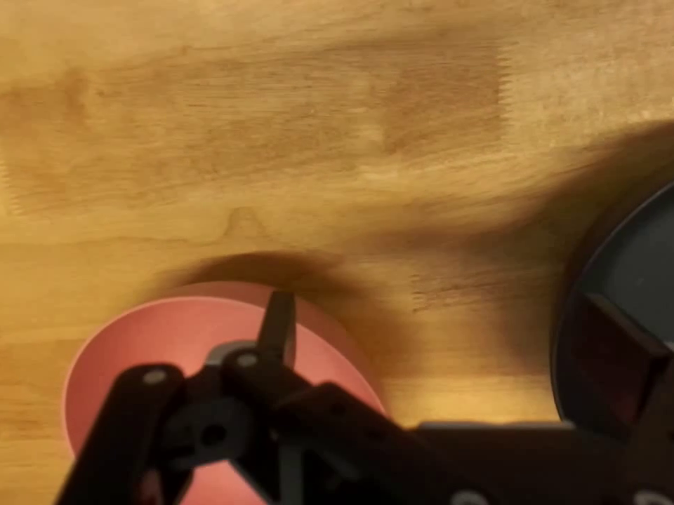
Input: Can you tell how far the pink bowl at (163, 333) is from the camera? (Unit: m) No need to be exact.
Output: 0.29 meters.
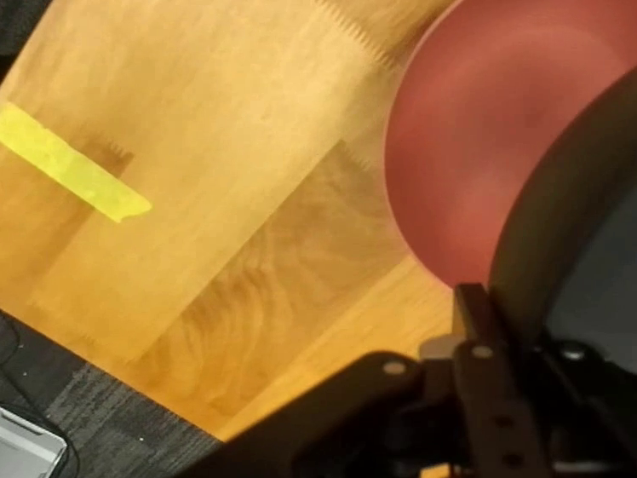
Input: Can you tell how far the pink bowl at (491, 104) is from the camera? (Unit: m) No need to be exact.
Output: 0.31 meters.
